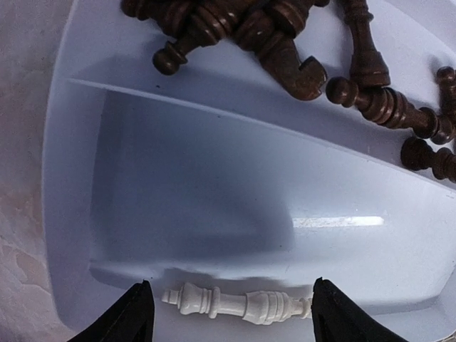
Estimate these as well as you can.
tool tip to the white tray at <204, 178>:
5.0 cm
